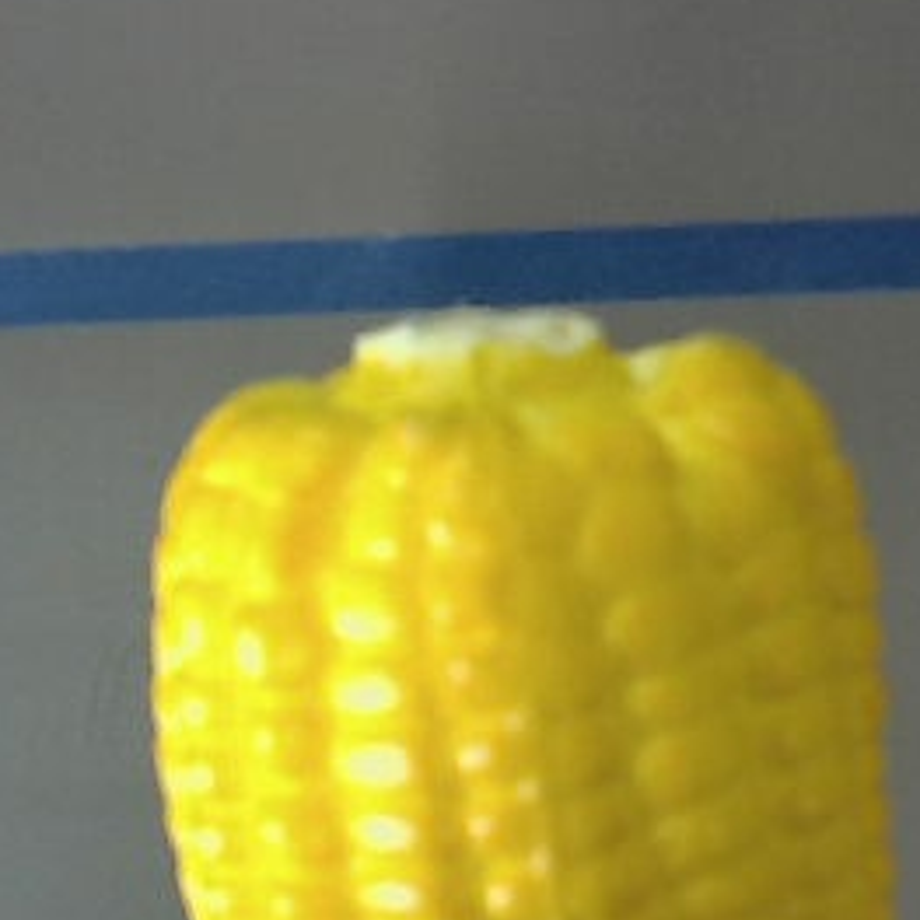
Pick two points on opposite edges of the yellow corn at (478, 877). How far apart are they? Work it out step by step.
Real size ≈ 4.7 cm
Endpoints: (182, 888), (885, 864)
Apparent size = sqrt((885 - 182)^2 + (888 - 864)^2) = 703 px
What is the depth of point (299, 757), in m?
0.100
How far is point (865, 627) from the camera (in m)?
0.108
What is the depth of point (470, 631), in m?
0.097
